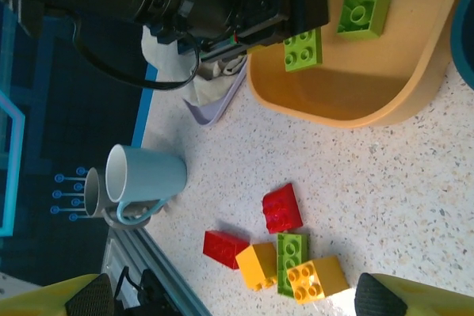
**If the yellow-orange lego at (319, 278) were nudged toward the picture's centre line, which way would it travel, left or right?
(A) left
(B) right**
(A)

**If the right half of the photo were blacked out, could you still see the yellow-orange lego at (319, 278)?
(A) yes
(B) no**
(B)

